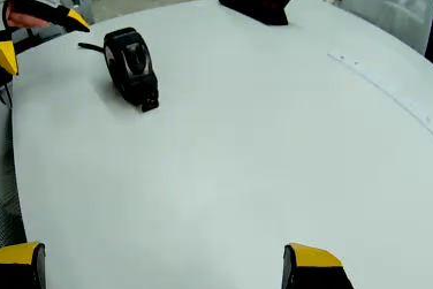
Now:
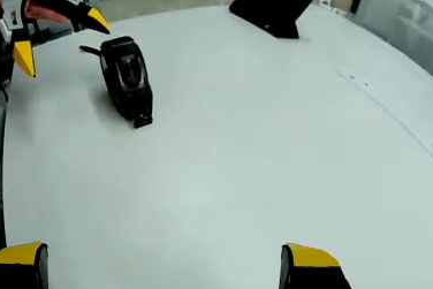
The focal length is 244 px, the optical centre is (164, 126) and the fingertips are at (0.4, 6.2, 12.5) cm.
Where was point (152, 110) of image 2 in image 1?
[158, 94]
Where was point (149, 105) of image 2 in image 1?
[154, 90]
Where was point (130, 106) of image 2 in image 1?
[136, 92]
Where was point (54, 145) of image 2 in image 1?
[60, 137]
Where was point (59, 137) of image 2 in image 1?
[64, 129]
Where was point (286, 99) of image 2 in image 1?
[282, 80]
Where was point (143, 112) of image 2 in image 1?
[149, 96]
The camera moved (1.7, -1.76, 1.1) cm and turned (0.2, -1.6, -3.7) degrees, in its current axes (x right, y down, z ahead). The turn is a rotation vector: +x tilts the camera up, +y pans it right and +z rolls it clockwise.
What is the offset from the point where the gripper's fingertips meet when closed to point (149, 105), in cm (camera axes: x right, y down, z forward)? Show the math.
In image 1: (154, 90)
Lens distortion: small
Corrected for the turn = (154, 90) rotated by (-0.2, 1.6, 3.7) degrees = (163, 91)
Disparity in x = 163 − 149 = 14 px
Pixels from centre = 163 − 164 = -1 px
Depth = (focal length × move right − pixels from centre × move ahead) ÷ disparity = (244 × 1.7 − (-1) × 1.1) ÷ 14 = (414.8 − (-1.1)) ÷ 14 = 415.9 ÷ 14 = 29.7 cm
Right of the camera = (x − centre x) × depth ÷ focal length = (149 − 164) × 29.7 ÷ 244 = -1.8 cm
Down from the camera = (y − centre y) × depth ÷ focal length = (105 − 126) × 29.7 ÷ 244 = -2.6 cm
From the fingertips = (right, down, depth) − fingertips = (-1.8, -2.6, 29.7) − (0.4, 6.2, 12.5) = (-2.2, -8.8, 17.2) cm
Would closing now pinch that exact spot? no
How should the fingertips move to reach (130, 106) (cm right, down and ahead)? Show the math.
In image 1: (136, 92)
Lens distortion: small
Corrected for the turn = (136, 92) rotated by (-0.2, 1.6, 3.7) degrees = (145, 91)
Disparity in x = 145 − 130 = 15 px
Pixels from centre = 145 − 164 = -19 px
Depth = (focal length × move right − pixels from centre × move ahead) ÷ disparity = (244 × 1.7 − (-19) × 1.1) ÷ 15 = (414.8 − (-20.9)) ÷ 15 = 435.7 ÷ 15 = 29.0 cm
Right of the camera = (x − centre x) × depth ÷ focal length = (130 − 164) × 29.0 ÷ 244 = -4.0 cm
Down from the camera = (y − centre y) × depth ÷ focal length = (106 − 126) × 29.0 ÷ 244 = -2.4 cm
From the fingertips = (right, down, depth) − fingertips = (-4.0, -2.4, 29.0) − (0.4, 6.2, 12.5) = (-4.4, -8.6, 16.5) cm
Would closing now pinch that exact spot? no
